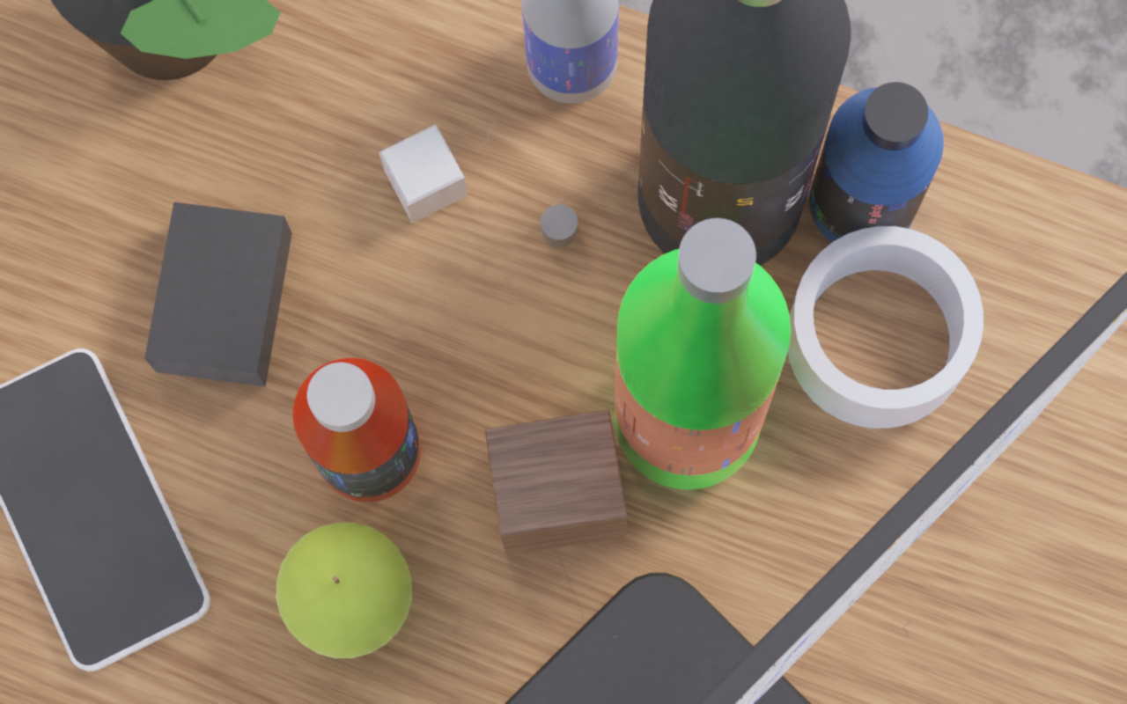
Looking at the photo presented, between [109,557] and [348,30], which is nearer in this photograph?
[109,557]

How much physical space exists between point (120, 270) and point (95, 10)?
142 millimetres

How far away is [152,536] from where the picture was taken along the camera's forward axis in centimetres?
114.0

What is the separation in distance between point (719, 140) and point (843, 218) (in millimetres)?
180

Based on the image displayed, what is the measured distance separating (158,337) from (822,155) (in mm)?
350

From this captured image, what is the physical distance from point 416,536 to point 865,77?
3.630ft

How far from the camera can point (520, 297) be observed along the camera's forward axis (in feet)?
3.86

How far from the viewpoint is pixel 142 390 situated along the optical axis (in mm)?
1167

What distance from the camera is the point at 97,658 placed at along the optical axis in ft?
3.69

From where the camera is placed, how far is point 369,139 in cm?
119.8

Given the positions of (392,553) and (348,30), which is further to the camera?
(348,30)

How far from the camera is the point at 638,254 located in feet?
3.87

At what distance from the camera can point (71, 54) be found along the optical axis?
121.2 cm

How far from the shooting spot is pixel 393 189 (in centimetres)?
119.1

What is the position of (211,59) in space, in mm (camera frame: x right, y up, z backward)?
(-191, 159, -1207)

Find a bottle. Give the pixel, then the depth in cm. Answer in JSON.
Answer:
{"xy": [698, 358], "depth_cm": 93.8}

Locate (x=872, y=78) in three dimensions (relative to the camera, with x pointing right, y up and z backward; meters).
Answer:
(0.295, 0.261, -2.127)
